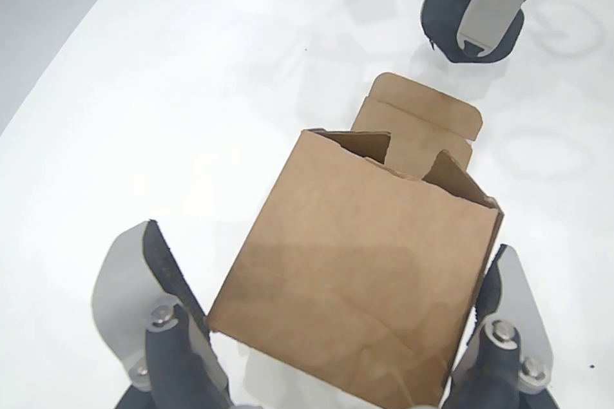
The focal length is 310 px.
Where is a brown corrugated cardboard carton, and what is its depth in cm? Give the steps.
Pixel: (354, 279)
Edge pixels: (274, 186), (480, 281)
Span in pixels = √((480 − 274)² + (281 − 186)²) = 227 px
Actual span ≈ 7.8 cm
Distance from the camera = focal length × actual span ÷ span in pixels = 310 × 7.8 ÷ 227 = 10.7 cm
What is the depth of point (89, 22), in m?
0.230
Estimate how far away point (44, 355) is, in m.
0.160
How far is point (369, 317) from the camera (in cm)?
9.6
